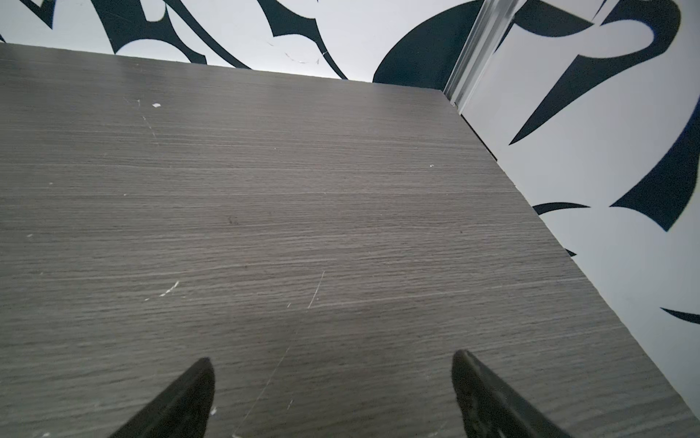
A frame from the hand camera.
Operator: Camera-to-surface at 224,121 range? Reply in plain English.
Robot: Depth: 0.278 m.
Operator: What is the distance between the camera and the surface at 320,164? Reply in plain English.
Robot: 0.257 m, roughly.
Operator: What distance is the surface at 131,274 from the camera at? Reply in plain English.
Robot: About 0.159 m.
Operator: How far back is the surface at 86,137 relative to the surface at 315,266, as seen by the camera? Reply in plain English.
Robot: Looks like 0.045 m.
Operator: What's the depth to the surface at 135,88? Reply in plain English.
Robot: The depth is 0.296 m.
Operator: Say the depth of the surface at 94,99. Reply in plain English.
Robot: Close to 0.267 m.
